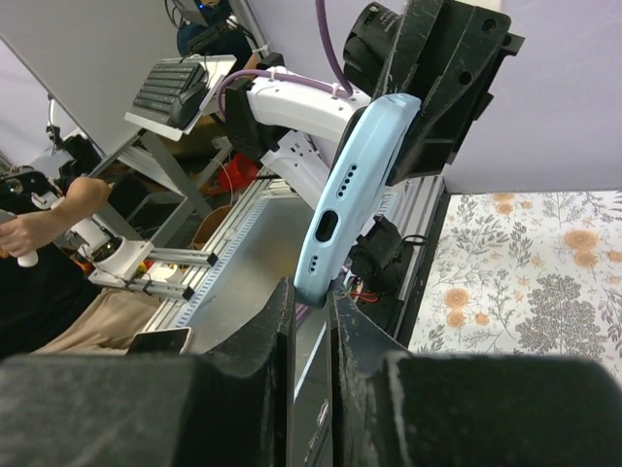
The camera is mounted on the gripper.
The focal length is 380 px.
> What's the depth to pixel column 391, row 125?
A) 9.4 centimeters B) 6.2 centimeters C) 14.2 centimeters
C) 14.2 centimeters
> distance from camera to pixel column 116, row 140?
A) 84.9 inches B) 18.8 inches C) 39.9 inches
A) 84.9 inches
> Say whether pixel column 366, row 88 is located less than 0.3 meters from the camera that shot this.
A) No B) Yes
A) No
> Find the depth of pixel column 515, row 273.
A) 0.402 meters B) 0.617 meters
B) 0.617 meters
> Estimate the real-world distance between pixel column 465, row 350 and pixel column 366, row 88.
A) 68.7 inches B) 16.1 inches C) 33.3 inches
B) 16.1 inches
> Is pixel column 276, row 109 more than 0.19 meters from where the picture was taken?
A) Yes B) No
A) Yes
